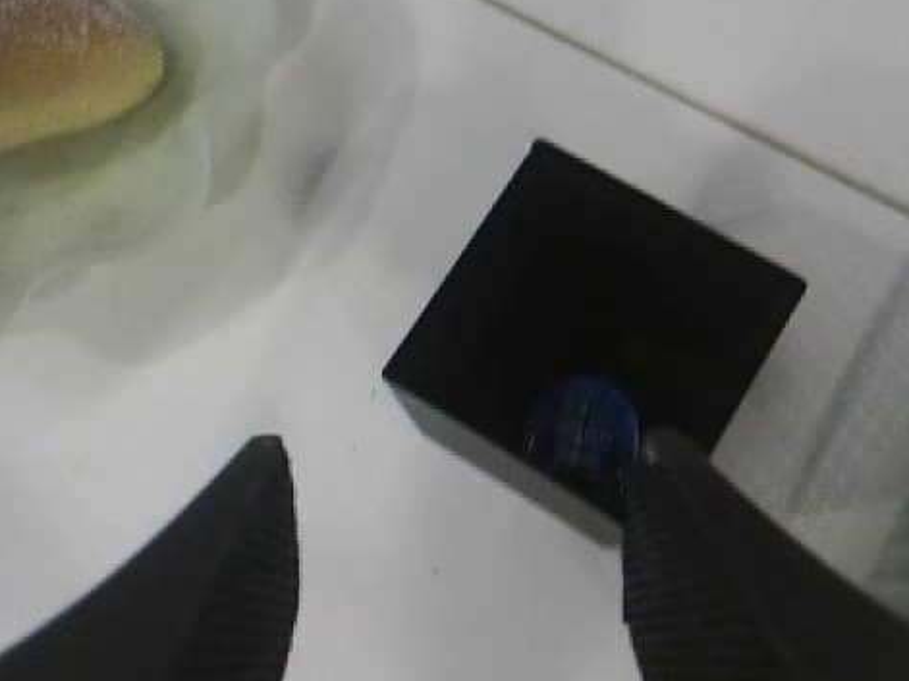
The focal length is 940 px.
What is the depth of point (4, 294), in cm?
31.0
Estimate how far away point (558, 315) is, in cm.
21.9
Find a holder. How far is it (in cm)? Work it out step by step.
Pixel: (597, 319)
Edges: (458, 259), (727, 427)
Size in pixels = sqrt((727 - 458)**2 + (427 - 259)**2) = 317 px
Real size ~ 7.1 cm
Distance = focal length * real size / size in pixels = 940 * 7.1 / 317 = 21.1 cm
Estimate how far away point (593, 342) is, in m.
0.217
